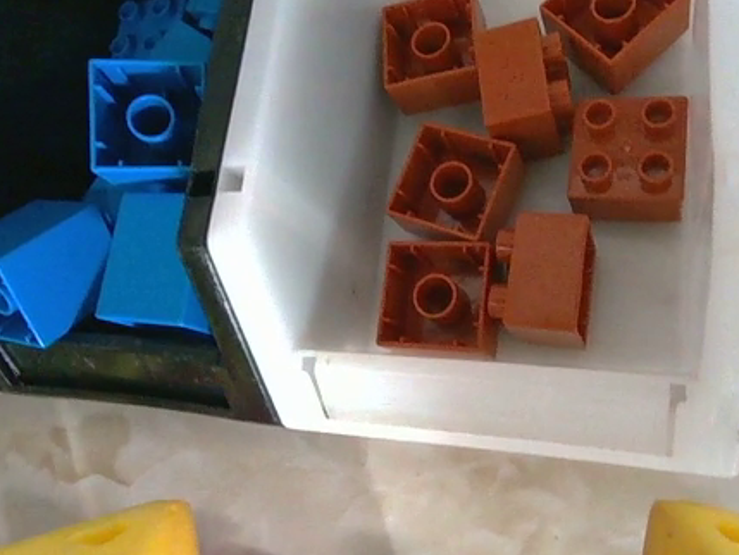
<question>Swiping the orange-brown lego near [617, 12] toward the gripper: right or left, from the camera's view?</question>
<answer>left</answer>
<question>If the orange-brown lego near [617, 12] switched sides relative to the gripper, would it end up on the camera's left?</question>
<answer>yes</answer>
